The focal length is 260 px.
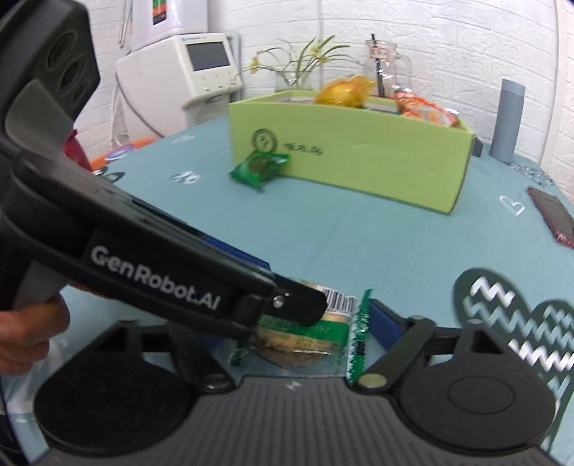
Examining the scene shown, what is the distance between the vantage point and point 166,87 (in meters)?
0.647

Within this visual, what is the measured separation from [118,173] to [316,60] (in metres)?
0.519

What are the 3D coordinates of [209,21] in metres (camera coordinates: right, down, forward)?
(-0.317, -0.786, 0.689)

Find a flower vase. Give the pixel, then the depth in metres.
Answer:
(291,75), 0.598 metres

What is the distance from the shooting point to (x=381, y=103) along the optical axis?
352 mm

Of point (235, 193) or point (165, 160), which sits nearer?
point (235, 193)

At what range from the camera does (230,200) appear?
27.7 centimetres

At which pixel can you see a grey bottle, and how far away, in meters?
[508,122], 0.391 meters

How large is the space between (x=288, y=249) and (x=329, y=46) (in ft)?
2.249

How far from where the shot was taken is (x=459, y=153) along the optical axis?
0.208m

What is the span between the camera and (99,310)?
156mm

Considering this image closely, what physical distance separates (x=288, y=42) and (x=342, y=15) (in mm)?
190

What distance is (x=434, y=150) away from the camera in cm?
22.0

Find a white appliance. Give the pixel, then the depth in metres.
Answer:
(179, 82), 0.618 metres

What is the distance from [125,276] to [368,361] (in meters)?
0.114

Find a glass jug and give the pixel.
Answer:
(382, 64)

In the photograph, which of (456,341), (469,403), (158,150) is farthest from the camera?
(158,150)

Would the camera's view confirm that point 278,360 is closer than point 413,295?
Yes

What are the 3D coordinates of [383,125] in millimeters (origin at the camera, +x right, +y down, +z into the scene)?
(84, -108, 232)

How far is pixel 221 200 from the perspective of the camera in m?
0.277

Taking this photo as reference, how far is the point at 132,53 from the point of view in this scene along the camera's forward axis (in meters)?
0.628
